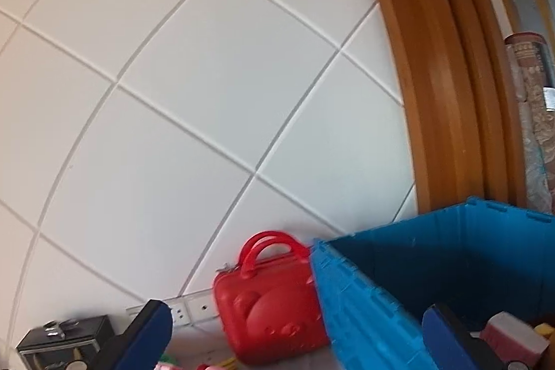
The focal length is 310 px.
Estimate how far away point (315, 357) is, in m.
0.664
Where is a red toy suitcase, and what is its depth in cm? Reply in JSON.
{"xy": [268, 313], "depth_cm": 61.8}
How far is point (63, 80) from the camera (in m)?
0.541
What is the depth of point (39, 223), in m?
0.573
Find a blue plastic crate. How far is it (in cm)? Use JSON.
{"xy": [376, 358], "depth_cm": 31.2}
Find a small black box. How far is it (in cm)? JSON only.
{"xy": [61, 340], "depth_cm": 52.3}
